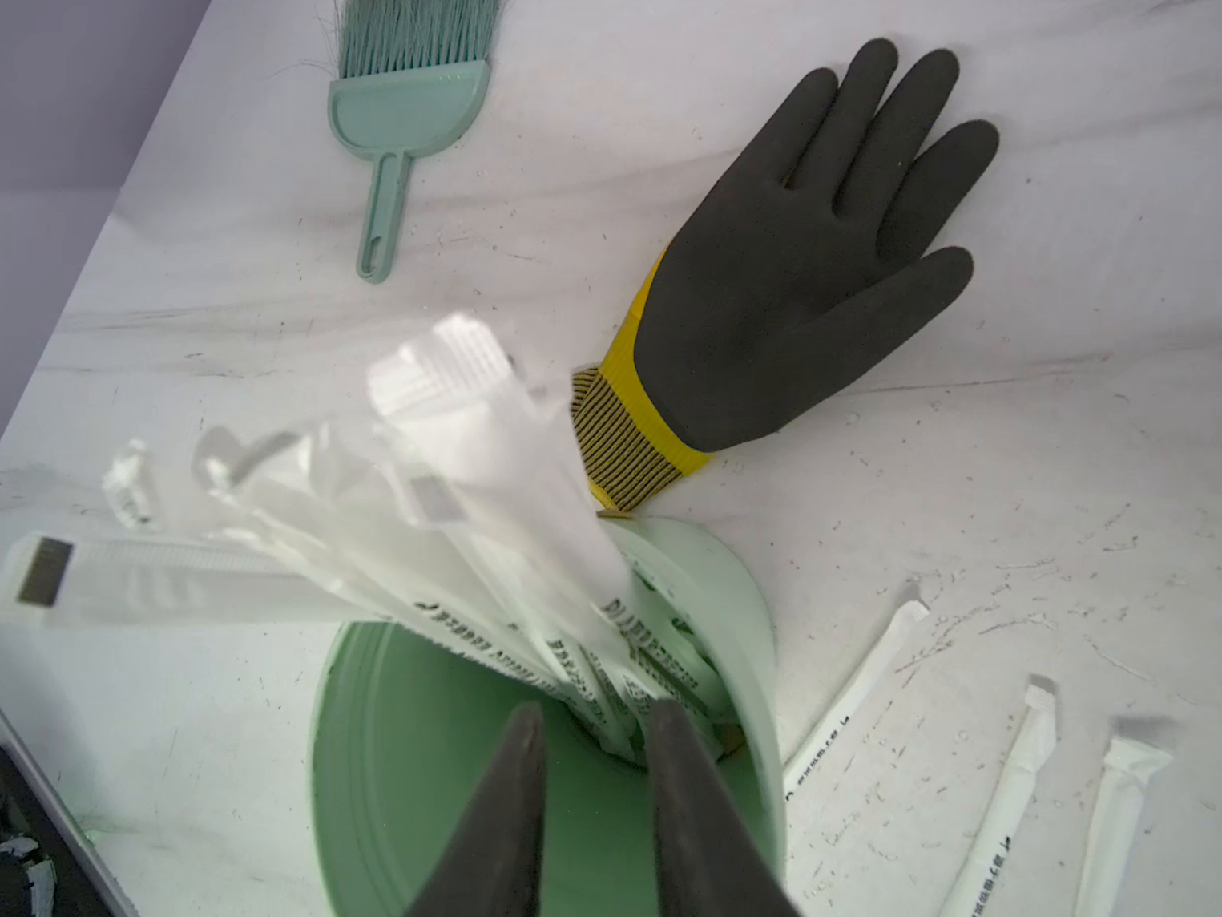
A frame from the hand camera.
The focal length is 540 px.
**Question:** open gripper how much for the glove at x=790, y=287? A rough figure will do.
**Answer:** 0.11 m.

